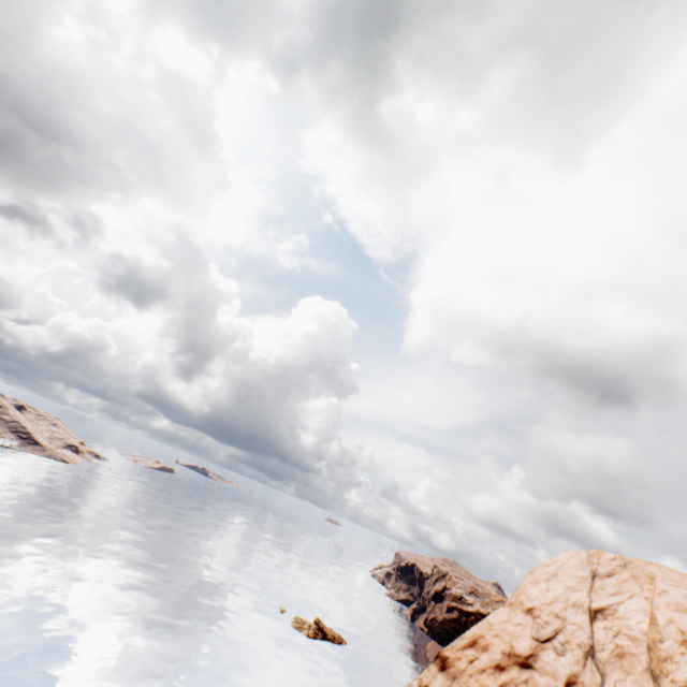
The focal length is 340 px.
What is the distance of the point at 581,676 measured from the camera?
2964 centimetres

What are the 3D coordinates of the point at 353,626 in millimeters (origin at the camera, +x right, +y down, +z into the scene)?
(2156, 59802, 72625)

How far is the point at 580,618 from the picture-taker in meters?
33.4

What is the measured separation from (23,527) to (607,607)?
81639 millimetres

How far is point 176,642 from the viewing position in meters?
42.7

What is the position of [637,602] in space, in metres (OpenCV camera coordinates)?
(26.32, 23.24, 30.80)

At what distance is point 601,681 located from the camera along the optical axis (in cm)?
2809

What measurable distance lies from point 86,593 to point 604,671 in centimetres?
5840

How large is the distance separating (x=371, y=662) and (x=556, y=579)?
3939cm

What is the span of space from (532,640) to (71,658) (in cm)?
4611

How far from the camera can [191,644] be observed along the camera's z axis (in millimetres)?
43500

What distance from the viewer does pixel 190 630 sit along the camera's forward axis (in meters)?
46.5

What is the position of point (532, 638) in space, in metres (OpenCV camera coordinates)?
(19.61, 30.51, 35.56)

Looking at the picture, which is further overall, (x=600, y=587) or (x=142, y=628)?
(x=142, y=628)

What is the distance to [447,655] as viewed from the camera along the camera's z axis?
39.8 m

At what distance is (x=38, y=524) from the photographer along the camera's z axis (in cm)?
6012

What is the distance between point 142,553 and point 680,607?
7802 centimetres

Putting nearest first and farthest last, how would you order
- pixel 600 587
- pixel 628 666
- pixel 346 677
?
pixel 628 666 → pixel 600 587 → pixel 346 677

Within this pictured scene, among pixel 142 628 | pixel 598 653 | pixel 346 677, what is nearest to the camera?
pixel 598 653

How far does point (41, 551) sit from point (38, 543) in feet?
9.36

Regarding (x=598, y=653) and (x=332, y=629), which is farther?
(x=332, y=629)

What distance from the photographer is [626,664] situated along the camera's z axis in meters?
27.0

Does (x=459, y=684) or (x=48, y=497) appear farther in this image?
(x=48, y=497)
